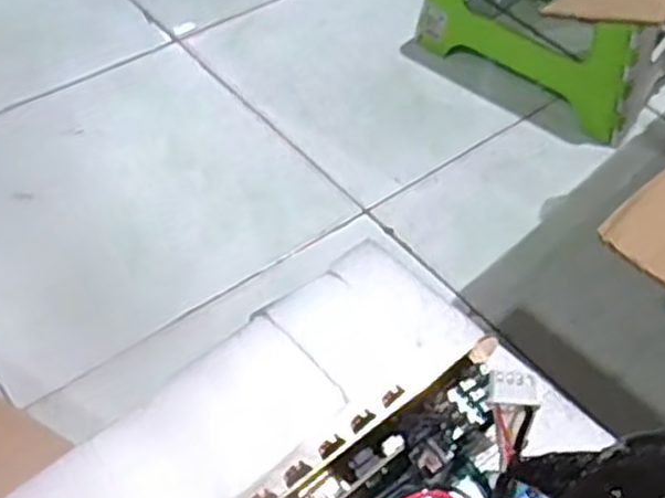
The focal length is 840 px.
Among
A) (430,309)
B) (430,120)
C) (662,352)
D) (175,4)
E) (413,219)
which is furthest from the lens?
(175,4)

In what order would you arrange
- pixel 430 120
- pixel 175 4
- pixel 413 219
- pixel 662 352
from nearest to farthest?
pixel 662 352 < pixel 413 219 < pixel 430 120 < pixel 175 4

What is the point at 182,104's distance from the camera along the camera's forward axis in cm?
103.8

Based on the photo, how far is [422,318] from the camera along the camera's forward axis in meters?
0.448

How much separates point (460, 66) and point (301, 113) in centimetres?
22.0

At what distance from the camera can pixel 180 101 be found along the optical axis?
41.10 inches

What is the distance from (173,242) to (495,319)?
34.1 centimetres

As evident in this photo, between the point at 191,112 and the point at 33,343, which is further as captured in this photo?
the point at 191,112

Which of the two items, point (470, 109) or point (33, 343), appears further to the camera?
point (470, 109)

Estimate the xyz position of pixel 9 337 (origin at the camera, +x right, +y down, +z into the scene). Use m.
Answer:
(-0.301, 0.084, 0.837)

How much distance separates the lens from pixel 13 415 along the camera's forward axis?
70.7 cm

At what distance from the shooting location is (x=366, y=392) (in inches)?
16.65

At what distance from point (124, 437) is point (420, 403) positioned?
149 millimetres

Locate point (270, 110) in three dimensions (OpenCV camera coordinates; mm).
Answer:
(-73, -167, 1037)

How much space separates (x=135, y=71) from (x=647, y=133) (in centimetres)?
64.0

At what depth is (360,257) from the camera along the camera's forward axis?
472 millimetres

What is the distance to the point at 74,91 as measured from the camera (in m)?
1.072

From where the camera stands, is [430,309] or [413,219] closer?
[430,309]

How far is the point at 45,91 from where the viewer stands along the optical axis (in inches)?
42.48

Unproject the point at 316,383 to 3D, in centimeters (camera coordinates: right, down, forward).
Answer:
(-0.7, 6.8, 43.0)

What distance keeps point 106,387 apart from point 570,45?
0.720 m

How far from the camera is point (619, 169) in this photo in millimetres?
952

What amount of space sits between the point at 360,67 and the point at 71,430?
57.4cm
